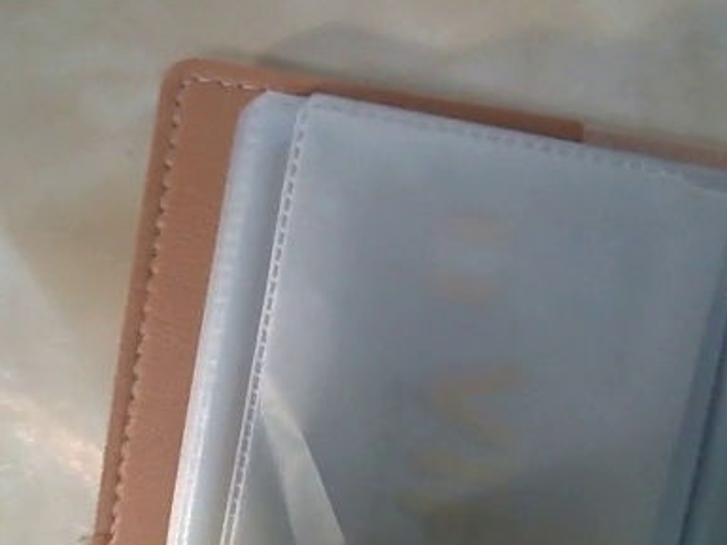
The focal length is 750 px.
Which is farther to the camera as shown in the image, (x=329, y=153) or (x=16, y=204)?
(x=16, y=204)

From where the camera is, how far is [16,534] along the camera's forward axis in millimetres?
113

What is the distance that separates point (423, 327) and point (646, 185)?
3.1cm

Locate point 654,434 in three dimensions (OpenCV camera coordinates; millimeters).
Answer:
(35, 20, 88)

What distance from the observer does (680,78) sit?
0.337 ft

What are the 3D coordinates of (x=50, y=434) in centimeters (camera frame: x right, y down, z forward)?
(-4.8, 2.5, 11.2)

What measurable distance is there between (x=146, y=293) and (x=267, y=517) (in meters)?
0.04

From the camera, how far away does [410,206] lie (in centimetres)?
9.1

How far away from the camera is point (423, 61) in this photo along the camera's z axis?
0.349 ft

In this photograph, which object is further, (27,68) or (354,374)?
(27,68)

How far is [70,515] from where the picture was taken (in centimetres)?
11.2

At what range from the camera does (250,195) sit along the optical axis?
0.10 m

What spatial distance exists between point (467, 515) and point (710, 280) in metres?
0.04

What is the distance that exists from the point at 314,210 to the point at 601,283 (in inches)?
1.41

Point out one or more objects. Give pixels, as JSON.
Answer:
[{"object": "clear pocket leaf", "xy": [391, 434]}]

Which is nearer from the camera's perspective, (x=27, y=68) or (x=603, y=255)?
(x=603, y=255)

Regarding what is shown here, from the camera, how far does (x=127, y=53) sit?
0.11 metres

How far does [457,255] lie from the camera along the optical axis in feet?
0.29
